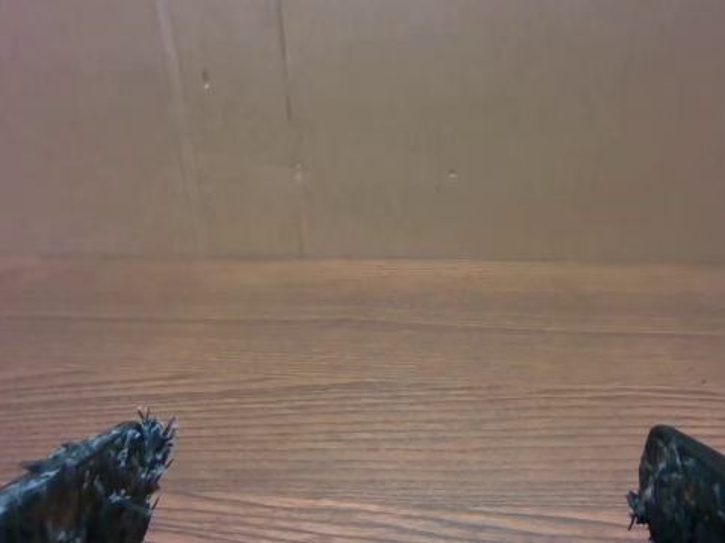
Operator: How far back from the lens is the point at (148,302)? I need it in m. Just the number.
Robot: 0.572
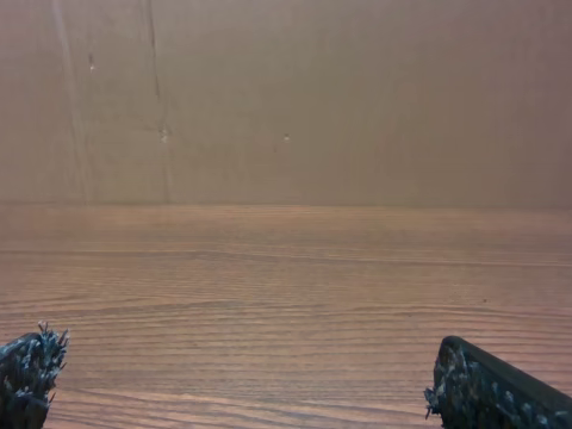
Operator: How far back from the lens is the point at (529,106)? I need it in m. Just the number.
Robot: 0.578
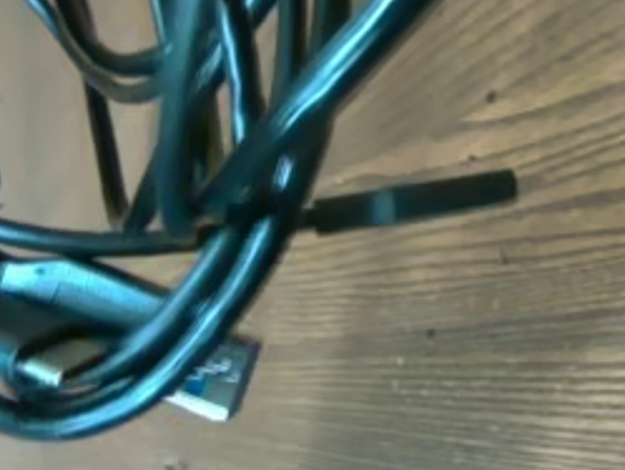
Operator: How far back from the lens is the point at (264,438)? I need it in m. Just the number.
Robot: 0.438
